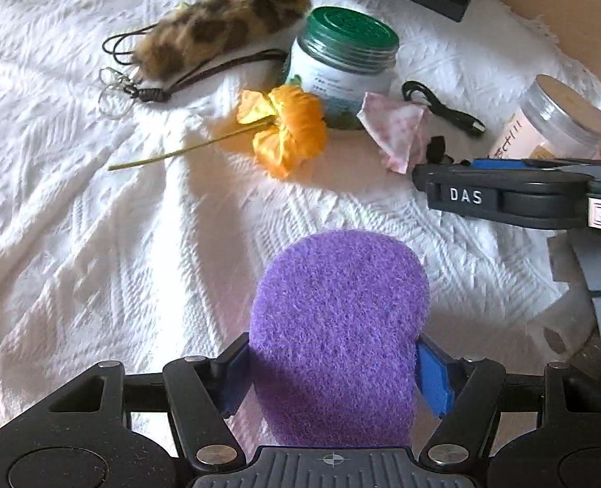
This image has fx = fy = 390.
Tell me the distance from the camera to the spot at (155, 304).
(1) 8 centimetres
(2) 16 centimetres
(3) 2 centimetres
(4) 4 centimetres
2

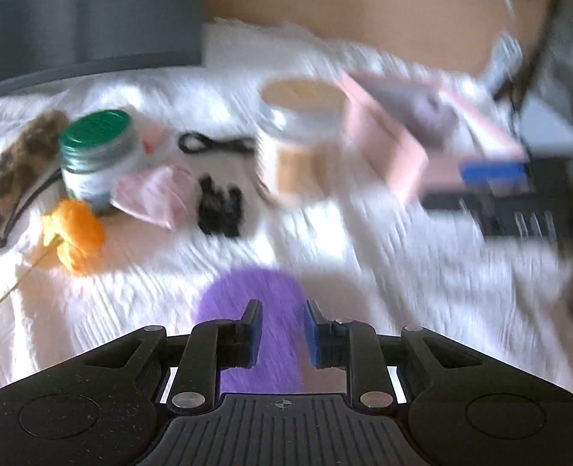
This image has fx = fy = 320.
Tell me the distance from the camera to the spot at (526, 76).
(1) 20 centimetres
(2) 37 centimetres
2

